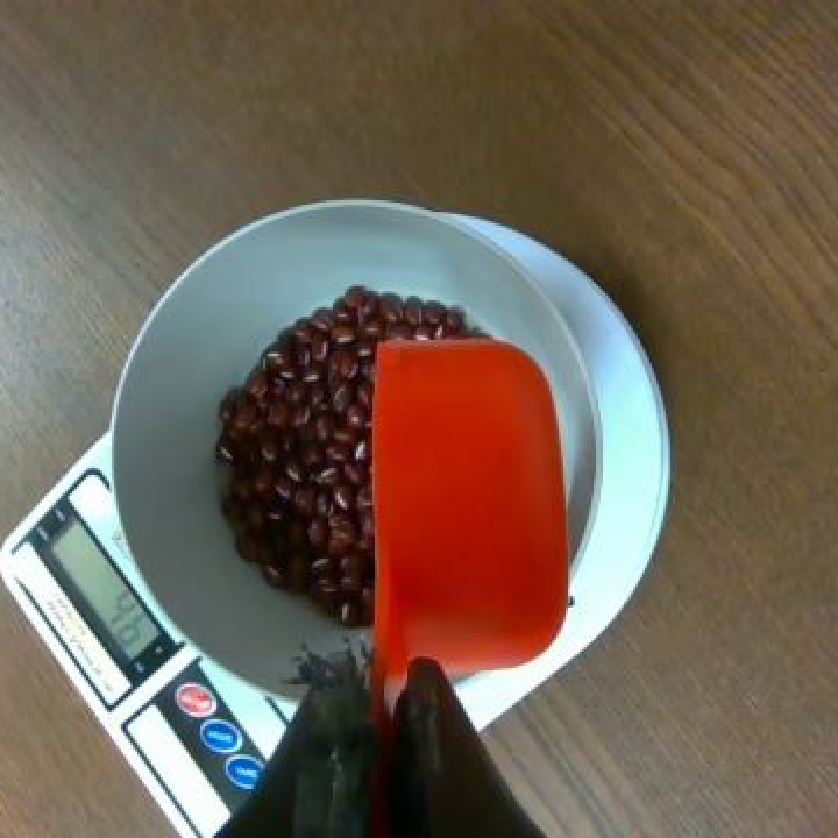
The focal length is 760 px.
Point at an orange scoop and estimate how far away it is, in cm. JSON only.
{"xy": [471, 476], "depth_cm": 10.8}
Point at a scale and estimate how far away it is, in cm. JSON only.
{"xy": [196, 725], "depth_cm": 25.5}
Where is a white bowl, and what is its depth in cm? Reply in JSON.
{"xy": [320, 247], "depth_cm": 19.8}
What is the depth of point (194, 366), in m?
0.209
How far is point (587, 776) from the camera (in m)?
0.244
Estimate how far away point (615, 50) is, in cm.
25.3
